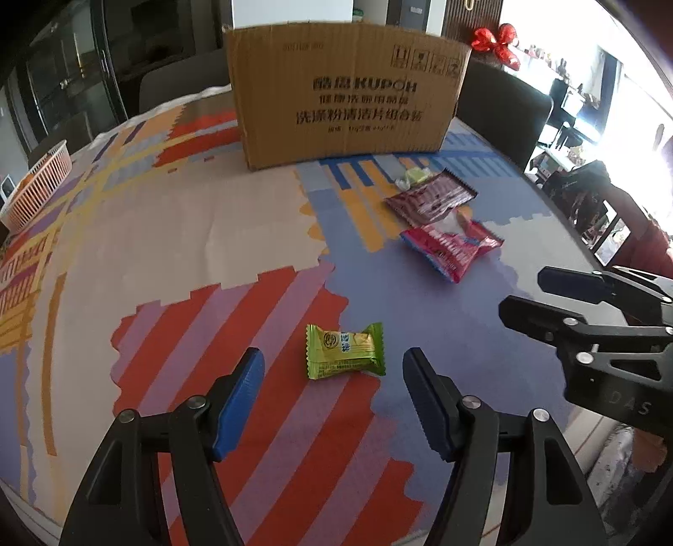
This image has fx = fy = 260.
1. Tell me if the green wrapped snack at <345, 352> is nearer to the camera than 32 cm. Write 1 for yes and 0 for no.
1
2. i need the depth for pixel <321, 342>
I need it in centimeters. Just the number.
14.2
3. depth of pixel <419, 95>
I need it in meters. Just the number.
0.199
